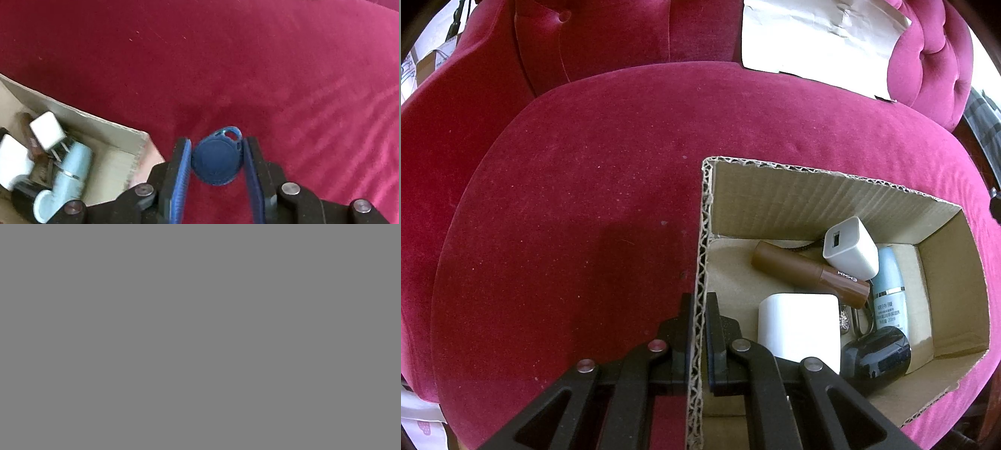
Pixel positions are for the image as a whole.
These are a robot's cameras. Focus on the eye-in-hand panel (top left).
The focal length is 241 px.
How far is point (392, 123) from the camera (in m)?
0.226
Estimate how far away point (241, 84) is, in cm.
25.3
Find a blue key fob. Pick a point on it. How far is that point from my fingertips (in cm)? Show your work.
Where the fingertips would meet: at (219, 148), depth ~ 12.9 cm
Blue key fob: at (218, 163), depth ~ 12.0 cm
Ahead = object depth - fingertip depth = 12.0 - 12.9 = -0.9 cm
Right of the fingertips ~ -0.1 cm
Down from the fingertips ~ 0.6 cm
Distance = sqrt(ahead**2 + right**2 + down**2) = sqrt((-0.9)**2 + (-0.1)**2 + 0.6**2) = 1.1 cm
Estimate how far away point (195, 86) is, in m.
0.251
